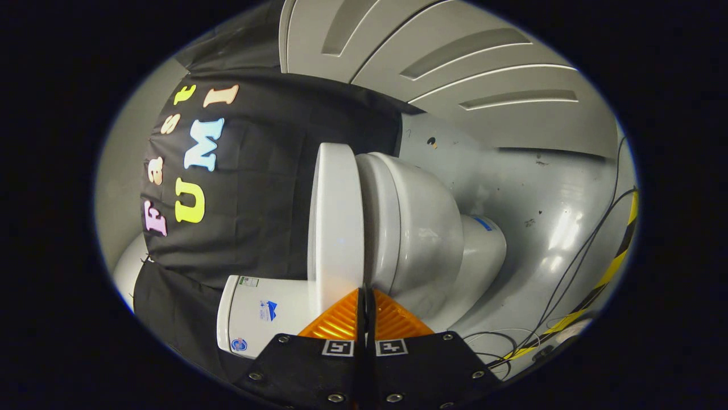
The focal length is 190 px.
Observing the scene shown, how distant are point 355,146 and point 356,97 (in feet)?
1.183

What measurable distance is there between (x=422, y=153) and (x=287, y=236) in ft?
2.877

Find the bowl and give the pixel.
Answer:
[420, 228]

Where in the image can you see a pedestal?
(483,250)

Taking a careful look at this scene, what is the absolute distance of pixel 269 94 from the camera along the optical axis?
0.771 m

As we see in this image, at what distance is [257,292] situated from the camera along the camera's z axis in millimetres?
418

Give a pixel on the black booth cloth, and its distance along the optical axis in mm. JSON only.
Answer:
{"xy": [261, 187], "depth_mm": 910}

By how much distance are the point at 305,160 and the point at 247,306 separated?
85.8 centimetres

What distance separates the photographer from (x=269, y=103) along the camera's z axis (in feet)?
2.599

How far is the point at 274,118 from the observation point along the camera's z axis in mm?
836

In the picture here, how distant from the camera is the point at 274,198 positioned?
3.089ft

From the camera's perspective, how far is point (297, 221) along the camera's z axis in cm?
99.6

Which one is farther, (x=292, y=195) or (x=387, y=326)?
(x=292, y=195)

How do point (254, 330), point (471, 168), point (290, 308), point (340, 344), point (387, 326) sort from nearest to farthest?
point (340, 344), point (387, 326), point (254, 330), point (290, 308), point (471, 168)

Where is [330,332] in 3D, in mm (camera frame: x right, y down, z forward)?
(-23, 78, 83)

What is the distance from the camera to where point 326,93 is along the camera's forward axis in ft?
2.859

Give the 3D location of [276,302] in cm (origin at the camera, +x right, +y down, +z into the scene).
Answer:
(-26.4, 28.6, 41.2)

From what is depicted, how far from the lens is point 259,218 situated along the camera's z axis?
0.932 meters

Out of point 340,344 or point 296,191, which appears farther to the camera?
point 296,191

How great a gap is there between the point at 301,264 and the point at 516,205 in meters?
1.100
